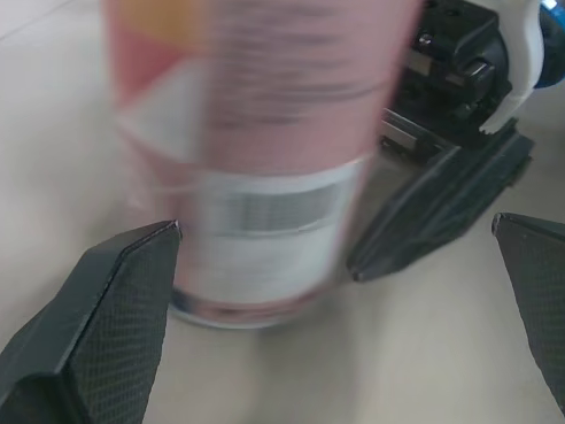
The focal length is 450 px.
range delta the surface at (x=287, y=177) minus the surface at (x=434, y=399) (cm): -3
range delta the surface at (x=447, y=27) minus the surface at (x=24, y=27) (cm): -13
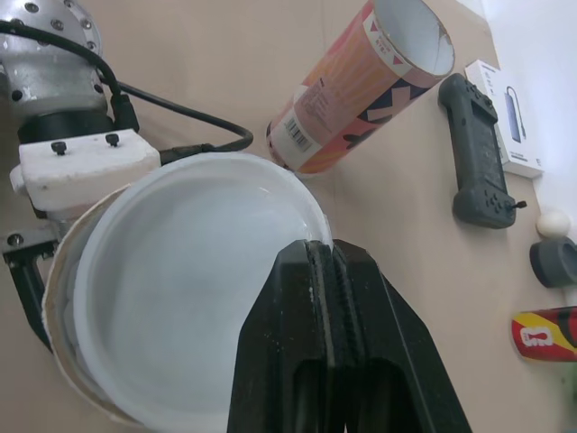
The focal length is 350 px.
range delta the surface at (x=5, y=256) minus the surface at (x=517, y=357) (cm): -22
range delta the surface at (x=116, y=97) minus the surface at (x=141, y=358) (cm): 12
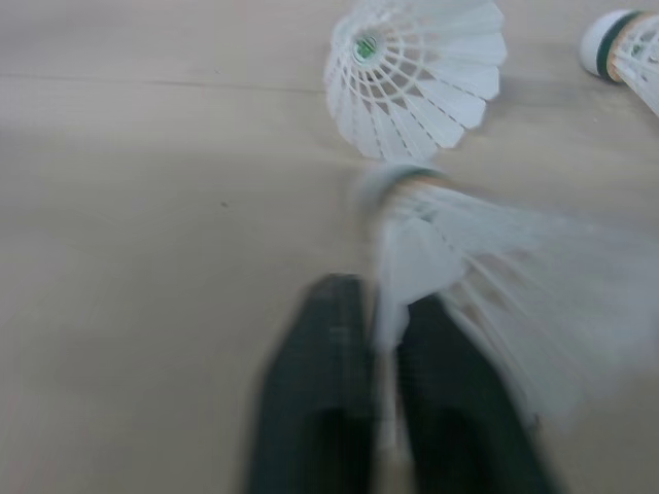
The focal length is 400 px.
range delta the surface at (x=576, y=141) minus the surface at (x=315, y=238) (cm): 2
